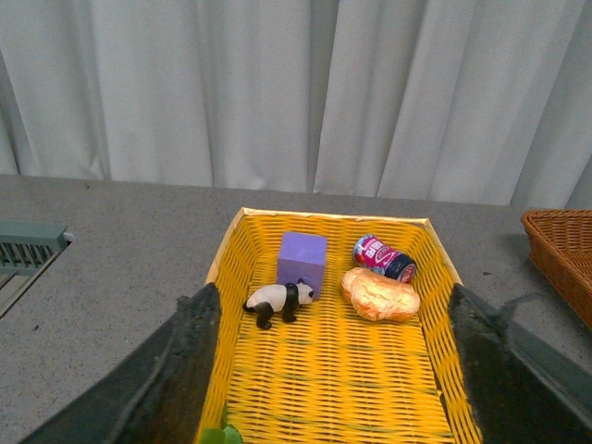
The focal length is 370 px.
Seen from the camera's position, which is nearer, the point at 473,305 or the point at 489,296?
the point at 473,305

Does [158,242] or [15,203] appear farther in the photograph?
[15,203]

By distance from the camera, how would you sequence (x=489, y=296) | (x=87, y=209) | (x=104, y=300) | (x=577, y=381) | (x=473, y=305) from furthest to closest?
1. (x=87, y=209)
2. (x=489, y=296)
3. (x=104, y=300)
4. (x=473, y=305)
5. (x=577, y=381)

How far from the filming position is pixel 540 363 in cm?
6.9

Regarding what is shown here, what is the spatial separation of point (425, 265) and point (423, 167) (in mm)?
261

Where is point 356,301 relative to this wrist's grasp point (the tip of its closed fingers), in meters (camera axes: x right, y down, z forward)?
(0.060, 0.066, 0.326)

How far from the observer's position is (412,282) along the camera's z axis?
50.3 cm

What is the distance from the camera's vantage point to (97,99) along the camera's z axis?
2.152ft

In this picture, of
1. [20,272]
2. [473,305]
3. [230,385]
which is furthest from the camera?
[20,272]

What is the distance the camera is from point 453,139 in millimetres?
666

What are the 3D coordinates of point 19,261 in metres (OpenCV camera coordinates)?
(-0.440, 0.053, 0.583)

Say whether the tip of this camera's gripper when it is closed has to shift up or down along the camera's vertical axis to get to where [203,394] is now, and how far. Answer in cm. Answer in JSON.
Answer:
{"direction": "down", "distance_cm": 2.3}

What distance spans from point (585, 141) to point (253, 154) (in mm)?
605

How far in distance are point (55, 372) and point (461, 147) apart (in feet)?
2.27

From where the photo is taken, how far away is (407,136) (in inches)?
25.47

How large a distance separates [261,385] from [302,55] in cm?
48.5

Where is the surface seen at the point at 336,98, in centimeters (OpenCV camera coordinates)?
(6.7, -21.3, 60.8)

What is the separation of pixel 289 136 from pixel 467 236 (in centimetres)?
35.5

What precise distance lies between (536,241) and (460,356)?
1.787 ft

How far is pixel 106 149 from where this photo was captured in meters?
0.71

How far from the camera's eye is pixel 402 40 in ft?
1.91

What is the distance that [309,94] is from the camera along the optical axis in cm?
62.2

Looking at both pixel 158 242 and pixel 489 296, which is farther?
pixel 158 242

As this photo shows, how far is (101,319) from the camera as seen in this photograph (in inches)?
17.38

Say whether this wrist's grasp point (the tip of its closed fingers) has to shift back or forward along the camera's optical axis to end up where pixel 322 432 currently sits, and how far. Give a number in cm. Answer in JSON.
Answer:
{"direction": "forward", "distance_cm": 23.3}

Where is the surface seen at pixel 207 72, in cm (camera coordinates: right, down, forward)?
(-14.9, -26.2, 62.2)

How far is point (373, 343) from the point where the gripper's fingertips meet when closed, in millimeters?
349
